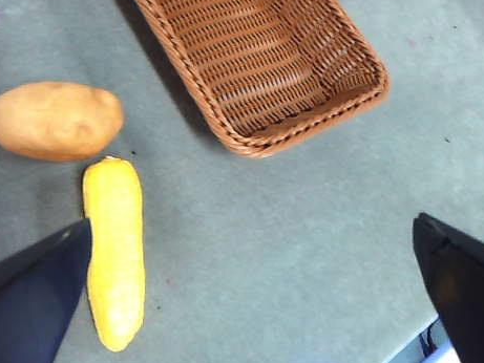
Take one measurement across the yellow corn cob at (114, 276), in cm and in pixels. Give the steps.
Real span ≈ 13.5 cm
Edges: (111, 157), (117, 350)
Span in pixels = sqrt((117 - 111)^2 + (350 - 157)^2) = 193 px
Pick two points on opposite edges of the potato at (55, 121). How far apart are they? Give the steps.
Real span ≈ 5.8 cm
Edges: (55, 82), (55, 159)
Span in pixels = 159 - 82 = 77 px
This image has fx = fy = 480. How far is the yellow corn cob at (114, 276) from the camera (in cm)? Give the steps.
Depth = focal length * real span / span in pixels = 480 * 13.5 / 193 = 33.6 cm
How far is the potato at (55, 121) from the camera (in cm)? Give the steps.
Depth = focal length * real span / span in pixels = 480 * 5.8 / 77 = 36.2 cm
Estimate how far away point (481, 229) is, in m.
0.499
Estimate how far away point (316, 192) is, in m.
0.453
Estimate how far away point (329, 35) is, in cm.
49.3
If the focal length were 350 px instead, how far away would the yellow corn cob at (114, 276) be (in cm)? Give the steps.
Depth = focal length * real span / span in pixels = 350 * 13.5 / 193 = 24.5 cm
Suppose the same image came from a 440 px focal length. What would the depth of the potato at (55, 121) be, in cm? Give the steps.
Depth = focal length * real span / span in pixels = 440 * 5.8 / 77 = 33.1 cm
